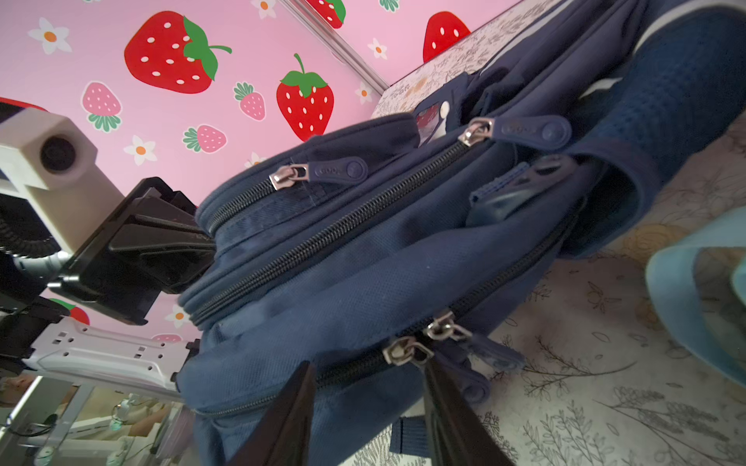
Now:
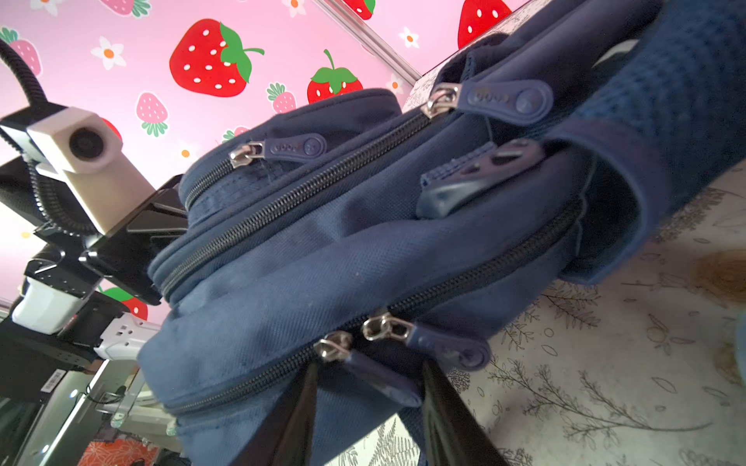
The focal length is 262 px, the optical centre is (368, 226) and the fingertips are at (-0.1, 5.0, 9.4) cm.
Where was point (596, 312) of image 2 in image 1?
[547, 285]
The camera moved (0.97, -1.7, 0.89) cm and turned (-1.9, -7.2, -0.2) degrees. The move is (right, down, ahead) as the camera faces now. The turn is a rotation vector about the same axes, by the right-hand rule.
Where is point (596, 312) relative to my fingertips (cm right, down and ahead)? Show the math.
In image 1: (547, 285)
Lens distortion: small
Without the rotation = (547, 285) rotated by (1.9, 7.2, 0.2) degrees = (598, 282)
Parallax in y = 282 - 312 = -30 px
Pixels from centre = 282 - 226 = 56 px
Depth = (focal length · move down - pixels from centre · move ahead) / parallax = (262 · (-1.7) - 56 · 0.89) / (-30) = (-445.4 - 49.84) / (-30) = -495.24 / (-30) = 16.5 cm
Right of the camera ≈ 14.4 cm
Down from the camera ≈ 5.1 cm
Offset = (right, down, depth) - fingertips = (14.4, 5.1, 16.5) - (-0.1, 5.0, 9.4) = (14.5, 0.1, 7.1) cm
Is that point where the fingertips would close? no
